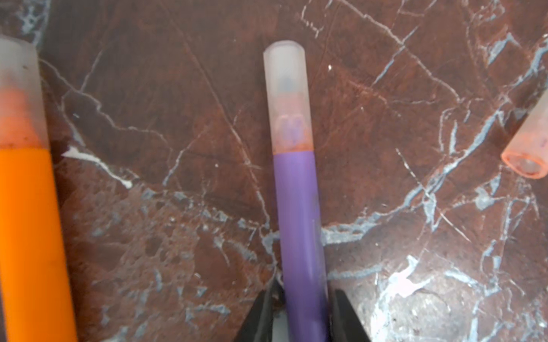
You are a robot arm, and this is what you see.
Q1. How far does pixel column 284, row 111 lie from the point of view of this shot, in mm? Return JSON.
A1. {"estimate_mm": 88}

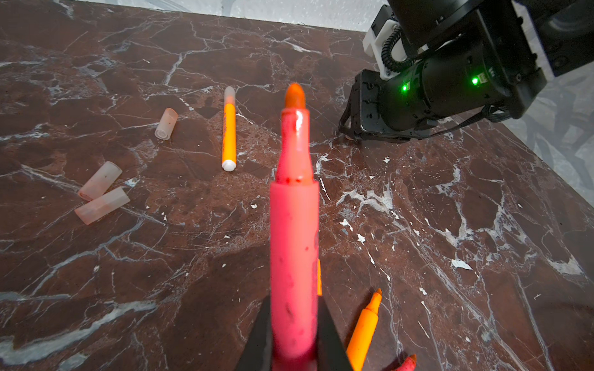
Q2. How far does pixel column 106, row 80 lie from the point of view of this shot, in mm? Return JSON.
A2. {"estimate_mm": 280}

